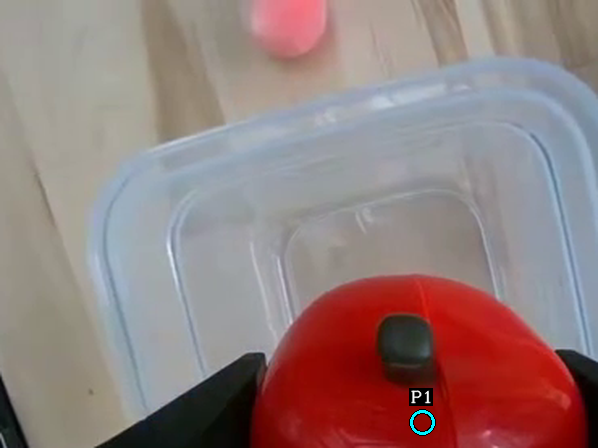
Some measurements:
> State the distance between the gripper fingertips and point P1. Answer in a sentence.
The straight-line distance between the gripper tips and point P1 is 0.034 meters.
